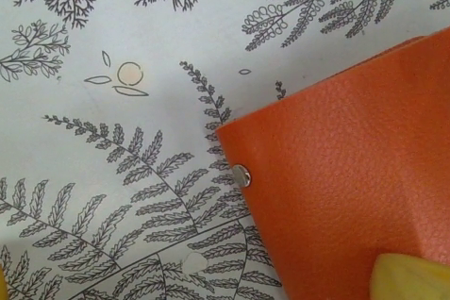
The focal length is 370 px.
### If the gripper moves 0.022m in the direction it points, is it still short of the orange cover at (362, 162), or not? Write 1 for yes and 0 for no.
0

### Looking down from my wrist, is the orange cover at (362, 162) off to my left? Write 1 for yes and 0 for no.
0

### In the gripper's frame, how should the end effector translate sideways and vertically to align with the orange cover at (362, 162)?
right by 0.043m and up by 0.028m

